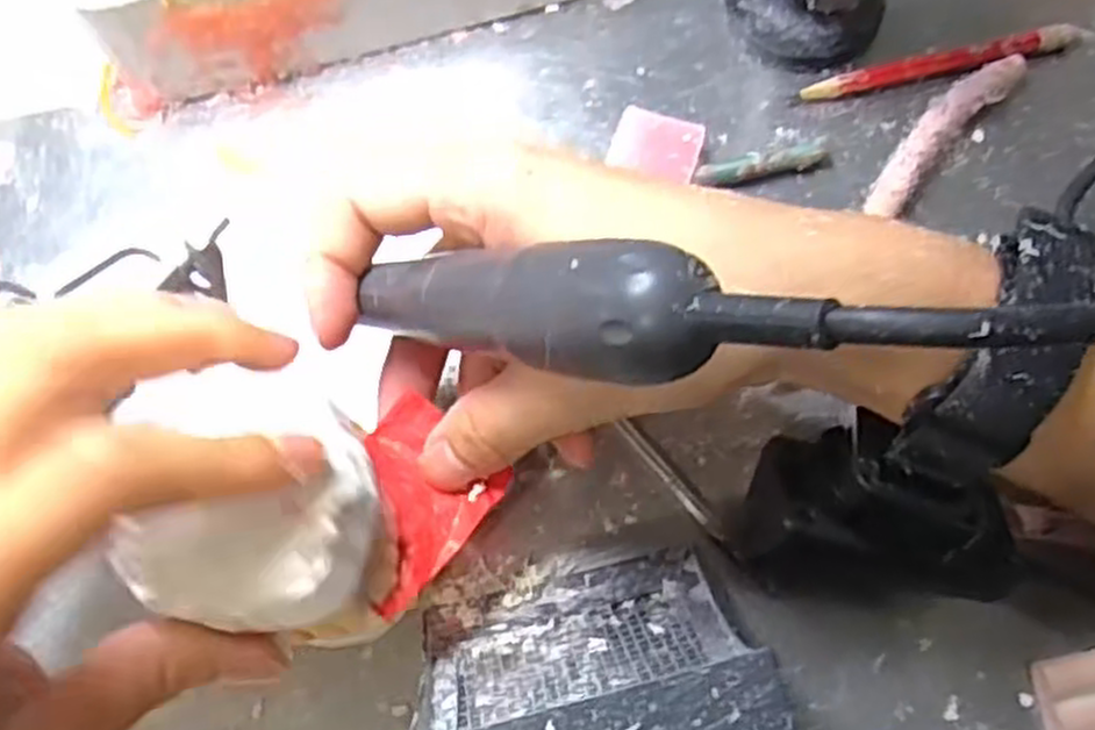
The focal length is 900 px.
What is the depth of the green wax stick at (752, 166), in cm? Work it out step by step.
Opposite edges: (694, 181), (828, 153)
Real span: about 4.9 cm
Span in the image = sqrt((828 - 694)^2 + (181 - 153)^2) = 137 px
Depth = focal length * real span / span in the image = 900 * 4.9 / 137 = 32.2 cm
